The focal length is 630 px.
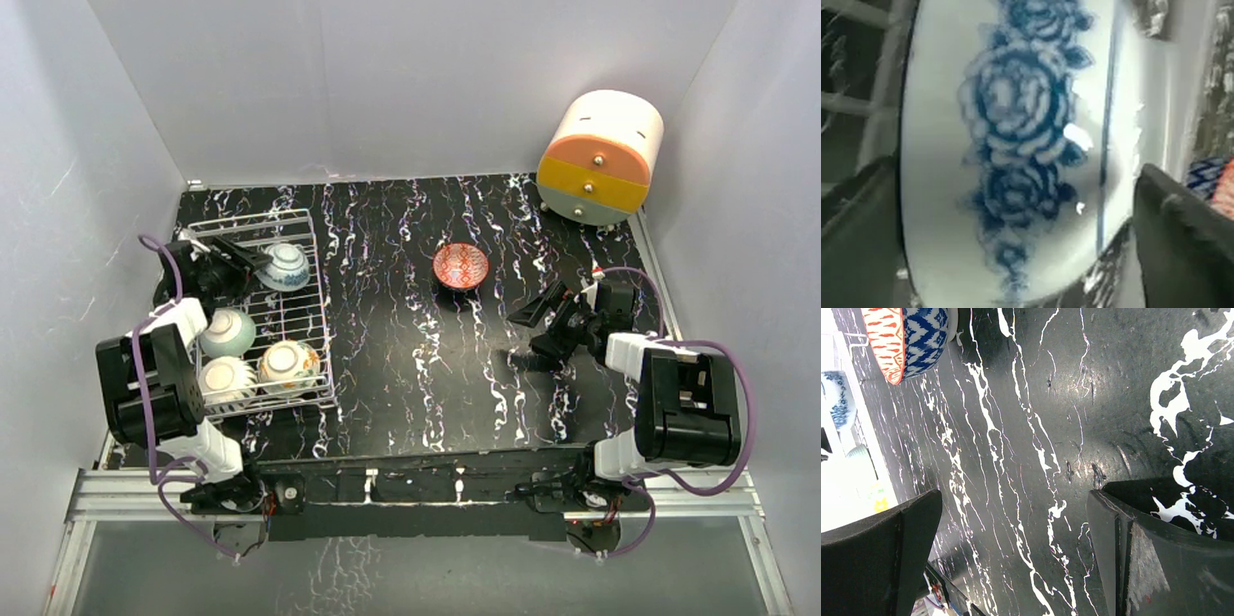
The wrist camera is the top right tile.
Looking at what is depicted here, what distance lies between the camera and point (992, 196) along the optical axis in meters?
0.130

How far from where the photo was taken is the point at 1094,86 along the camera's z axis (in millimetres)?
131

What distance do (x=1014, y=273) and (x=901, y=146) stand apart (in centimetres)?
3.7

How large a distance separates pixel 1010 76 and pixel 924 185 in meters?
0.028

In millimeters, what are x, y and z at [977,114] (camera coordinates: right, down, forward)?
(-10, -8, 127)

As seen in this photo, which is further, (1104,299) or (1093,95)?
(1104,299)

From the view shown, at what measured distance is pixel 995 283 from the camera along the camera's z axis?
0.142 m

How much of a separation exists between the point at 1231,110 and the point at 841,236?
62.0 cm

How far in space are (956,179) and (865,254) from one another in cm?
2.5

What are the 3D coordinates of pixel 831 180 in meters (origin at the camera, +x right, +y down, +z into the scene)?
(-0.074, 0.010, 0.240)

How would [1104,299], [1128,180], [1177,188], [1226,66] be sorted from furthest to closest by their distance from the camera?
1. [1226,66]
2. [1104,299]
3. [1128,180]
4. [1177,188]

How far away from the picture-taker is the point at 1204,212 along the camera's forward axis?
0.354 ft

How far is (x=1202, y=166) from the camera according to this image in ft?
1.628

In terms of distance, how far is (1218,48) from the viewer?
598mm

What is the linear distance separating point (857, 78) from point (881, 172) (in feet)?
0.390

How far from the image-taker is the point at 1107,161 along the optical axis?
0.134 meters

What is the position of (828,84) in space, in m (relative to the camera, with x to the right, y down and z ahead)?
(-0.073, -0.026, 0.229)

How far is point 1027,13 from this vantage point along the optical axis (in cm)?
13.0

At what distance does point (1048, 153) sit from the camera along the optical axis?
128 millimetres

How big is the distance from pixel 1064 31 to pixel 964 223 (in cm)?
4.5

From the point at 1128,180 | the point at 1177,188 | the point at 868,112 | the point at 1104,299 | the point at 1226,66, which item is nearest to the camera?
the point at 1177,188

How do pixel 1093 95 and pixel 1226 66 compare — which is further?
pixel 1226 66

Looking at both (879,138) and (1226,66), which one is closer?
(879,138)
